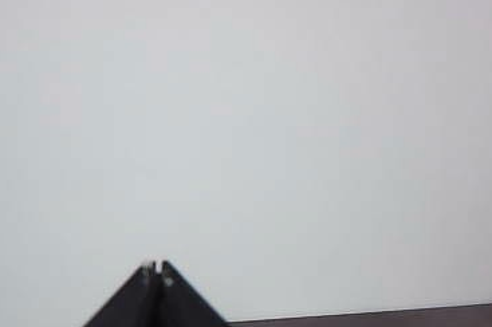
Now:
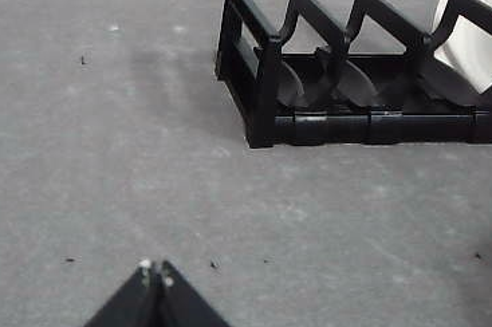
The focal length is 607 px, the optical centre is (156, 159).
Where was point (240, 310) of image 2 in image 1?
out of view
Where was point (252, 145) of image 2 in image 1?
out of view
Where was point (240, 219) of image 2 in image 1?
out of view
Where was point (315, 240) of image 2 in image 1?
out of view
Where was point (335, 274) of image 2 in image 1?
out of view
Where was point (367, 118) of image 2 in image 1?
out of view
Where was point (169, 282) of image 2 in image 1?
on the gripper
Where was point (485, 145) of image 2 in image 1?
out of view
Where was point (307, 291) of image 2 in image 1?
out of view
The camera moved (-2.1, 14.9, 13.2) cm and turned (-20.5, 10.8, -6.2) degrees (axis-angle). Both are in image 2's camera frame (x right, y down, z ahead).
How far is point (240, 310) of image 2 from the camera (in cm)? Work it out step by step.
Same point in image 1: out of view, so can't triangulate
Depth by eye ≈ 28.6 cm
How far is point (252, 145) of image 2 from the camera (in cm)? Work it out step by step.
Same point in image 1: out of view, so can't triangulate
Depth by eye ≈ 40.9 cm
